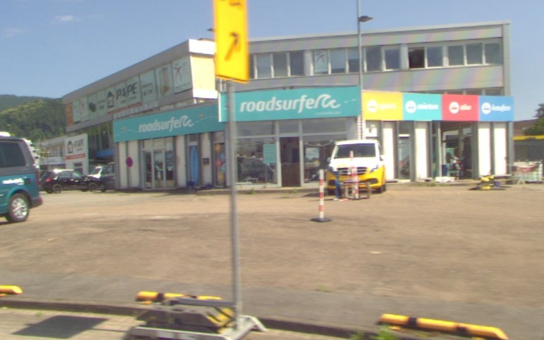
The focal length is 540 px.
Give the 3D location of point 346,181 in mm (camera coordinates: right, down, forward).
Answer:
(2479, 353, 18160)

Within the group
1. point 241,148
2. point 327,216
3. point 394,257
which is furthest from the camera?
point 241,148

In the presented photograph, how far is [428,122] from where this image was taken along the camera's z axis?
28123mm

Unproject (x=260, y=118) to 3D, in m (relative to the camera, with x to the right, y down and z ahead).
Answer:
(-0.51, -2.27, 25.19)

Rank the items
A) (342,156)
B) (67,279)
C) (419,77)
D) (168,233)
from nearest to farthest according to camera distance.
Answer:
(67,279)
(168,233)
(342,156)
(419,77)

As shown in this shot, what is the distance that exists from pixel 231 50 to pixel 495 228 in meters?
6.68

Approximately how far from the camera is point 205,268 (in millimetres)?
6882

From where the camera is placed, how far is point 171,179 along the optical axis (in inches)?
1395

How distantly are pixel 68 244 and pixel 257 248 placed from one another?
10.2 ft

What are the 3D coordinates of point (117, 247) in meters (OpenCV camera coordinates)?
(-2.33, 1.13, 8.21)

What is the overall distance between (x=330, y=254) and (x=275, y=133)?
898 inches

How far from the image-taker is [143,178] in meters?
31.9

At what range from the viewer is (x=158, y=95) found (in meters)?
47.0

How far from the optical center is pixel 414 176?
27.7 m

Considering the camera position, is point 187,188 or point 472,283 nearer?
point 472,283

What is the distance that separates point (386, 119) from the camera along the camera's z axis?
26.9m

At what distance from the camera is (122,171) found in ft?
109

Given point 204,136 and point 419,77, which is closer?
point 204,136

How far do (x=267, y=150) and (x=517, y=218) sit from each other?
51.2 feet

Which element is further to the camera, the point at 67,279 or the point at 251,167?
the point at 251,167

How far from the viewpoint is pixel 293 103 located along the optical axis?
984 inches

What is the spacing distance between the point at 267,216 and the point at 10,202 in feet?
19.5

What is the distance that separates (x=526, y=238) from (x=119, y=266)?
613 centimetres
